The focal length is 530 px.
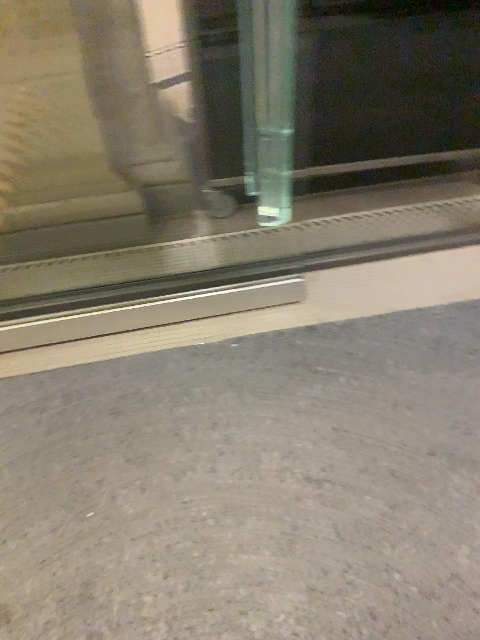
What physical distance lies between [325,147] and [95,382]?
49.0 inches

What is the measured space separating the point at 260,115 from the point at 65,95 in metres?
0.69

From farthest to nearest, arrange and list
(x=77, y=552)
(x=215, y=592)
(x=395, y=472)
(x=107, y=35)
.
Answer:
(x=107, y=35) > (x=395, y=472) > (x=77, y=552) > (x=215, y=592)

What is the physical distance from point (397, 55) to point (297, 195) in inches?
27.2

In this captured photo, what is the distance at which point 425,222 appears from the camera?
2186 millimetres

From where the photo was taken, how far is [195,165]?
2.20 meters

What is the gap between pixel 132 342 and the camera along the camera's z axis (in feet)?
5.82

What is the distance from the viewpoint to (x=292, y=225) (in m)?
2.23

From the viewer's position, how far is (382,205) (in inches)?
89.4

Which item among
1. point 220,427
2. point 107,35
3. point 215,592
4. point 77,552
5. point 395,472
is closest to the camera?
point 215,592

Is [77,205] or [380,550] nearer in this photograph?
[380,550]

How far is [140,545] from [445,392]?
0.96 metres

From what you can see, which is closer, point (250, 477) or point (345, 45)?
point (250, 477)

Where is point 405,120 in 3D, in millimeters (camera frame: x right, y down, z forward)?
(631, -734, 2008)

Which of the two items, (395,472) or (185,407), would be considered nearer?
(395,472)

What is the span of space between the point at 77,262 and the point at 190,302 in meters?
0.62

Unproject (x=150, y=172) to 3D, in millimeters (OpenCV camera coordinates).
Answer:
(-357, -564, 2121)

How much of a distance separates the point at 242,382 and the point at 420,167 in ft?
4.02

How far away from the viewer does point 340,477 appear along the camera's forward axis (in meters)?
1.40

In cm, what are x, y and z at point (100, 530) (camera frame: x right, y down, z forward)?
(-35, 55, 134)

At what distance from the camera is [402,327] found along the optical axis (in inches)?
69.3

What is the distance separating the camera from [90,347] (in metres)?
1.77

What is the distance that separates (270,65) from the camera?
1.84m
